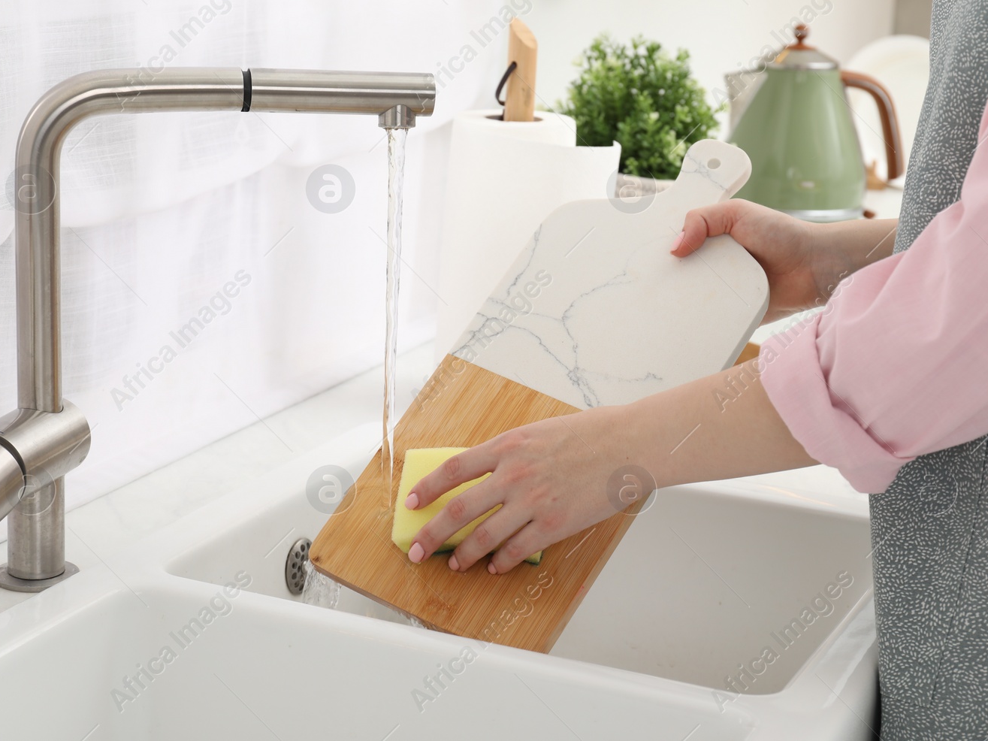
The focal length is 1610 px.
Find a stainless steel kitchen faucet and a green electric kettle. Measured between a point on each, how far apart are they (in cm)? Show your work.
Stainless steel kitchen faucet: pixel (42, 410), depth: about 87.6 cm
Green electric kettle: pixel (811, 137), depth: about 179.5 cm
Offset across the image: about 66.1 cm
Depth offset = 179.5 - 87.6 = 91.9 cm
Straight-line distance = sqrt(offset across the image^2 + depth offset^2) = sqrt(66.1^2 + 91.9^2) = 113.2 cm
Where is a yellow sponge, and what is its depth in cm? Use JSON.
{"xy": [427, 512], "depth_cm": 96.8}
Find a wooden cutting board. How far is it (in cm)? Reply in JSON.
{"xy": [559, 367], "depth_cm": 105.8}
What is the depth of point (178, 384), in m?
1.20
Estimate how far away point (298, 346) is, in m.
1.33
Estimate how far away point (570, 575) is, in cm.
96.2
